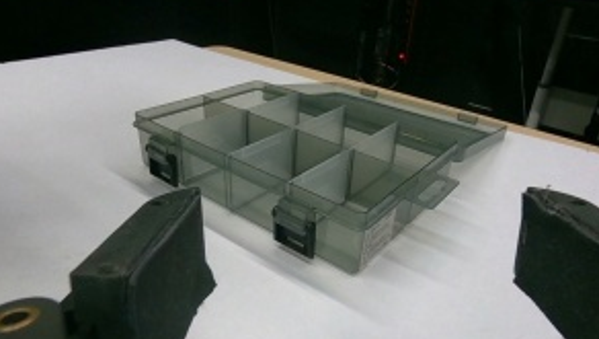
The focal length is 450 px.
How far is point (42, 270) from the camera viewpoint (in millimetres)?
235

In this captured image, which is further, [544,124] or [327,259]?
[544,124]

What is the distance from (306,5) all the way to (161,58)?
5.593 feet

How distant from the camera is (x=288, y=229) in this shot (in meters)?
0.246

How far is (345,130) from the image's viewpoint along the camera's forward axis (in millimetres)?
366

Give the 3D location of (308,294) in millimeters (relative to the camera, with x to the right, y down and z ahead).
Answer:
(5, 64, 227)

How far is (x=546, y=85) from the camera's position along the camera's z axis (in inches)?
59.86

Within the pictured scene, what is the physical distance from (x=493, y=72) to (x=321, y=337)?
79.22 inches

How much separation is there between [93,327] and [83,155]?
321mm

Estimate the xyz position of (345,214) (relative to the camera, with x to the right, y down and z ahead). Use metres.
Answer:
(0.024, 0.023, 0.224)

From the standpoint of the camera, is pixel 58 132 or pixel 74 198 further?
pixel 58 132

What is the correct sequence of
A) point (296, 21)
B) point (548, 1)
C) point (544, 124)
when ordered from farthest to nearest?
point (296, 21) > point (544, 124) > point (548, 1)

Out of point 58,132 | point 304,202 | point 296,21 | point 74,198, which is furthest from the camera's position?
point 296,21

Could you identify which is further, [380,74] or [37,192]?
[380,74]

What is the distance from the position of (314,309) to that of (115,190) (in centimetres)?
17.0

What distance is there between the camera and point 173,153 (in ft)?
0.985

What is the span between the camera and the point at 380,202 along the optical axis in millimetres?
232

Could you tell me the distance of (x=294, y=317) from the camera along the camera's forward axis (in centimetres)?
21.3

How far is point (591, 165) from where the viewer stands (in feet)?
1.239

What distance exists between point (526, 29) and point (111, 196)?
195.7cm

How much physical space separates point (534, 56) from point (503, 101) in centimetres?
22.5

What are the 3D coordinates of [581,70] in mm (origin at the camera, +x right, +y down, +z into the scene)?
(1007, -352, 1544)

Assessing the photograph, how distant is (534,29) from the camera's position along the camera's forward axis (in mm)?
1810
